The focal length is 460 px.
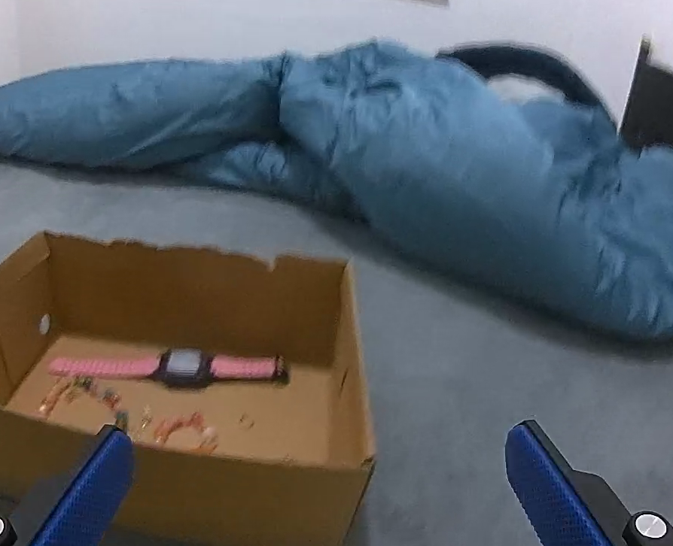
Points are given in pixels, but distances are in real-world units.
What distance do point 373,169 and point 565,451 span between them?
39.7 cm

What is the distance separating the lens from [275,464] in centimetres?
20.0

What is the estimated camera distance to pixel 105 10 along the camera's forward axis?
1.67 meters

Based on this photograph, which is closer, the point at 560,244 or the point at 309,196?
the point at 560,244

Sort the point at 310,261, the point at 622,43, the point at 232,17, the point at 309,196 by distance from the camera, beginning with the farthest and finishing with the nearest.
the point at 232,17, the point at 622,43, the point at 309,196, the point at 310,261

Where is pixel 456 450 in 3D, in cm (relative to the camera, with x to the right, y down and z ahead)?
(10.3, 14.9, 36.5)

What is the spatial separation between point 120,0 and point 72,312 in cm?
190.6

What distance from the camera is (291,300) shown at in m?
0.41

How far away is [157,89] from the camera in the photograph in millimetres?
738

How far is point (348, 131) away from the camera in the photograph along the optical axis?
59.2 cm

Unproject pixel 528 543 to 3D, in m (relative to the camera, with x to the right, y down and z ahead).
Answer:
(0.146, 0.198, 0.282)

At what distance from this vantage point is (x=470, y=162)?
51.3 cm

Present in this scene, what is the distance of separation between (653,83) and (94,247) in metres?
1.62

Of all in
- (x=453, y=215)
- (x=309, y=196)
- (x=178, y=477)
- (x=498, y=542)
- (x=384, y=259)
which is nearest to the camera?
(x=178, y=477)

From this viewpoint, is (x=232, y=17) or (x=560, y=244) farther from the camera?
(x=232, y=17)

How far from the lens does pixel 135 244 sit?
38.3 centimetres

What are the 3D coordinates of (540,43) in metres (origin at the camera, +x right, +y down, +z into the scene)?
(0.909, -1.040, 1.752)

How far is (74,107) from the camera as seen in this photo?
74.7 cm

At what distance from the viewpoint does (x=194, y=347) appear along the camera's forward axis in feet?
1.40

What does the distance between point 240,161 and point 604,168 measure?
2.225 ft

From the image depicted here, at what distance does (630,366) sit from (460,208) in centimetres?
29.5

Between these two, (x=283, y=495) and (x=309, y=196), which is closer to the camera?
(x=283, y=495)

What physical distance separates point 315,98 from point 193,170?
297 millimetres
